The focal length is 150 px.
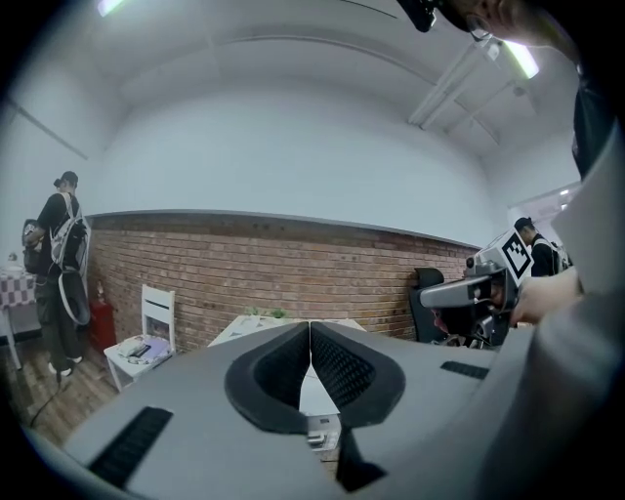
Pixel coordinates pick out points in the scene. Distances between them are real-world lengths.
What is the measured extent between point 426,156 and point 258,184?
165.1 centimetres

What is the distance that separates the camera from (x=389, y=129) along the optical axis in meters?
1.10

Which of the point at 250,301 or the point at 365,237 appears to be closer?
the point at 250,301

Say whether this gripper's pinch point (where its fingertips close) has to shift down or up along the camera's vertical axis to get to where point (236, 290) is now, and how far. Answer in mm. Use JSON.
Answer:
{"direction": "down", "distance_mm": 222}

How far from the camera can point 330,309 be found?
3.256ft

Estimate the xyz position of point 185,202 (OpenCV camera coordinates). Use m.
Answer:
(-0.854, -0.328, 0.808)

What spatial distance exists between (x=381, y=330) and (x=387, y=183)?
116.6 cm

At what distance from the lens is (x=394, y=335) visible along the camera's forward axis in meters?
1.03

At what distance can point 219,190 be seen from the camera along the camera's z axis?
0.85 meters

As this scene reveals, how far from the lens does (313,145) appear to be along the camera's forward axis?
0.96 metres

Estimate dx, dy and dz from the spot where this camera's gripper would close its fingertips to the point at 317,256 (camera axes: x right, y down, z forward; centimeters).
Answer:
(5.0, -1.1, 91.5)

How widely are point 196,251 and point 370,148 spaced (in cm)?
157.9

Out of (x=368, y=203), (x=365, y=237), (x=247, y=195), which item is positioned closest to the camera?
(x=247, y=195)

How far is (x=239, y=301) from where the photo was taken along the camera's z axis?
0.92 meters

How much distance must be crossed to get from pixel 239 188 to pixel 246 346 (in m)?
1.01

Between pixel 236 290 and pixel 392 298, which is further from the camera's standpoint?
pixel 392 298

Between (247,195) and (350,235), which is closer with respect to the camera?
(247,195)

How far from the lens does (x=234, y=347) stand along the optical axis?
66mm

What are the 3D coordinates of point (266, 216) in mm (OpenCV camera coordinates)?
(-277, -217, 904)

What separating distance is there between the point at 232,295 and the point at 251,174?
83.0 centimetres

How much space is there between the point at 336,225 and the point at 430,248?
96.6cm

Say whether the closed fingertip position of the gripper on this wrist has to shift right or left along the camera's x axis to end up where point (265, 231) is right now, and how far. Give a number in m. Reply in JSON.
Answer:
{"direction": "left", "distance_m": 0.318}

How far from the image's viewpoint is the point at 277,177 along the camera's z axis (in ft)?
2.96

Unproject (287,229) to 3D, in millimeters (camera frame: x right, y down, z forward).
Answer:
(-154, -143, 1018)

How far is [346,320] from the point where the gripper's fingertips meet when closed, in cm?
98.9

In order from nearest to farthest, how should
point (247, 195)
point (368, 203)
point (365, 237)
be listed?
1. point (247, 195)
2. point (368, 203)
3. point (365, 237)

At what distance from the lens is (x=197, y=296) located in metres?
0.88
